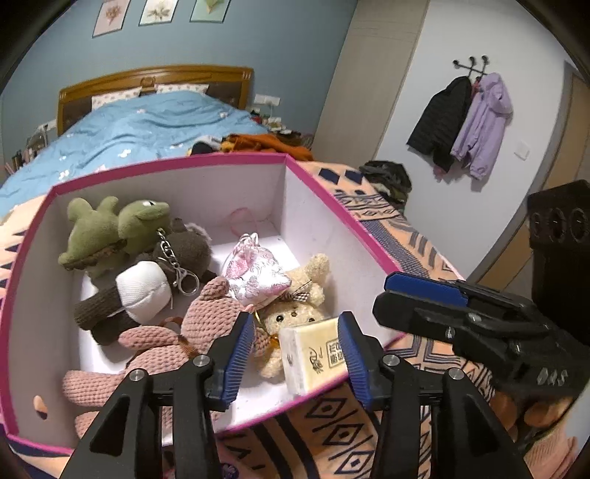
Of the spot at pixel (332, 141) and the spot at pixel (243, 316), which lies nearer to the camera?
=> Should be the spot at pixel (243, 316).
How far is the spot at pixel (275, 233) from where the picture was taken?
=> It's roughly 31.3cm from the lens.
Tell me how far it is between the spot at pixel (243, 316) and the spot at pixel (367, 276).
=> The distance is about 12.0cm.
